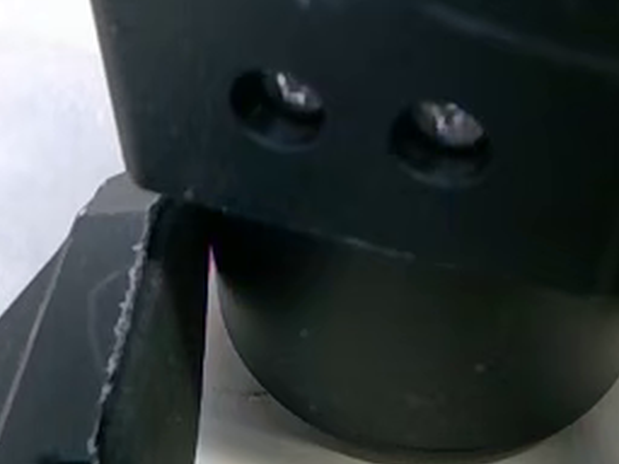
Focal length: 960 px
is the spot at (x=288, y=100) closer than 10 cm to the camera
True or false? true
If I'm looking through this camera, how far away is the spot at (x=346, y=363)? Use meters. about 0.082 m
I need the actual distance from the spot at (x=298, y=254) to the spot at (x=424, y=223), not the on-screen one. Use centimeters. about 1.6 cm
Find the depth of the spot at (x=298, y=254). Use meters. about 0.075 m
